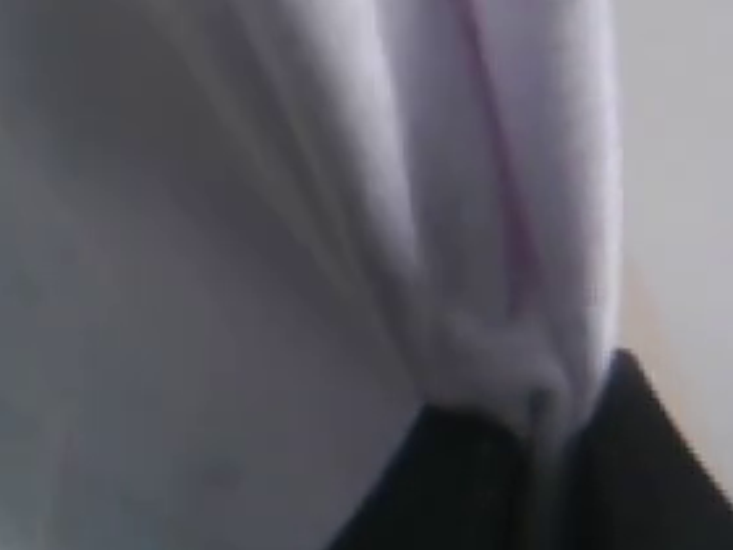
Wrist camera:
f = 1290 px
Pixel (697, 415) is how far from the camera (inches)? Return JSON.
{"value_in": 33.6}

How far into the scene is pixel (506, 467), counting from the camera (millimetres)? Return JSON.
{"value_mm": 95}

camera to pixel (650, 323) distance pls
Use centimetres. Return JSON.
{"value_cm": 82.8}

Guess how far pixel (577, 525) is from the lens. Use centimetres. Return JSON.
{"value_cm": 9.5}

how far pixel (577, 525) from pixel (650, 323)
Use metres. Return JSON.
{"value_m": 0.752}

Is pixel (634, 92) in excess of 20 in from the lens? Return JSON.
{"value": true}

